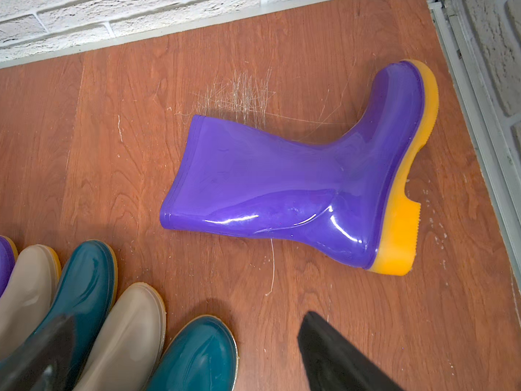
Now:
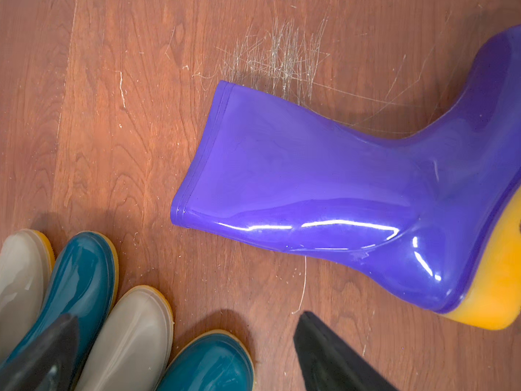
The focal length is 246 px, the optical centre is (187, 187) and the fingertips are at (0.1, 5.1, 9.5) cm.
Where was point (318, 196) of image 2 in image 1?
[272, 190]
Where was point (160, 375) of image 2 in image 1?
[156, 362]
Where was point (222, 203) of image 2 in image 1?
[200, 205]
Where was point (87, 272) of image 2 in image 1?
[89, 275]
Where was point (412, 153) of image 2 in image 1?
[333, 152]
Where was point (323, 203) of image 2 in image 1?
[274, 194]
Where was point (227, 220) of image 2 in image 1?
[205, 217]
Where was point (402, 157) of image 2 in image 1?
[325, 156]
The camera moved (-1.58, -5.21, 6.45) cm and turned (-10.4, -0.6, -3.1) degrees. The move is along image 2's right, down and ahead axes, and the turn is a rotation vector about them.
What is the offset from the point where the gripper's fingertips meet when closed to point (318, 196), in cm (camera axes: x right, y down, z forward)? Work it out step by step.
In image 1: (272, 190)
Lens distortion: small
Corrected for the turn = (272, 190) rotated by (10.4, 0.6, 3.1) degrees = (277, 150)
Disparity in y = 150 - 196 = -46 px
Pixels from centre = 150 - 187 = -37 px
Depth = (focal length * move down - pixels from centre * move ahead) / disparity = (246 * (-5.21) - (-37) * 6.45) / (-46) = (-1281.66 - (-238.65)) / (-46) = -1043.01 / (-46) = 22.7 cm
Right of the camera = (x - centre x) * depth / focal length = (318 - 187) * 22.7 / 246 = 12.1 cm
Down from the camera = (y - centre y) * depth / focal length = (196 - 187) * 22.7 / 246 = 0.8 cm
Offset = (right, down, depth) - fingertips = (12.1, 0.8, 22.7) - (0.1, 5.1, 9.5) = (12.0, -4.3, 13.2) cm
Between the fingers? no
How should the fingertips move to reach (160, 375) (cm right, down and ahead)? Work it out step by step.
In image 1: (156, 362)
Lens distortion: small
Corrected for the turn = (156, 362) rotated by (10.4, 0.6, 3.1) degrees = (154, 300)
Disparity in y = 300 - 375 = -75 px
Pixels from centre = 300 - 187 = 113 px
Depth = (focal length * move down - pixels from centre * move ahead) / disparity = (246 * (-5.21) - 113 * 6.45) / (-75) = (-1281.66 - 728.85) / (-75) = -2010.51 / (-75) = 26.8 cm
Right of the camera ~ -2.9 cm
Down from the camera ~ 19.1 cm
Offset = (right, down, depth) - fingertips = (-2.9, 19.1, 26.8) - (0.1, 5.1, 9.5) = (-3.0, 14.0, 17.3) cm
Between the fingers? no
